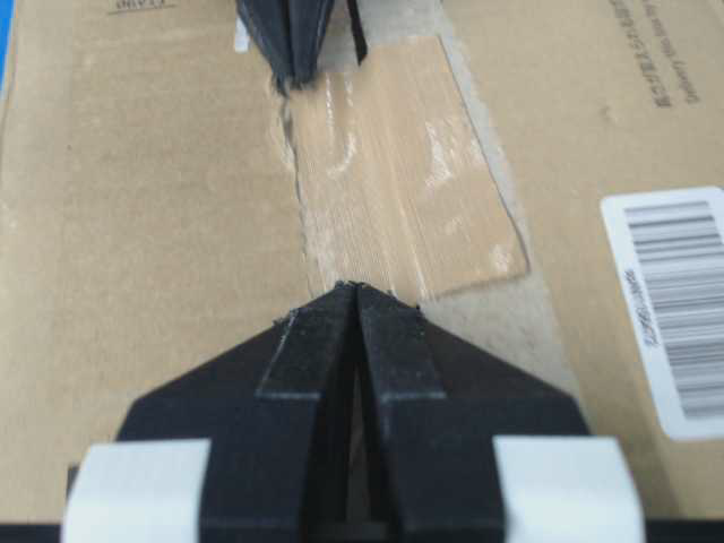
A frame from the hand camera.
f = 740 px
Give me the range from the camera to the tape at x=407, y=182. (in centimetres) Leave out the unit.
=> 17.3
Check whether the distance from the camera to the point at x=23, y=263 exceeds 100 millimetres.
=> Yep
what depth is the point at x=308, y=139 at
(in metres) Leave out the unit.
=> 0.180
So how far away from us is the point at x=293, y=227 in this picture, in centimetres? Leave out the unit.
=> 17.1
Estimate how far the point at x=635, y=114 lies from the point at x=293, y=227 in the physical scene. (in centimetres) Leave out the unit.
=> 9.0
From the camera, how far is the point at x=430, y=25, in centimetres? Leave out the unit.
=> 19.2
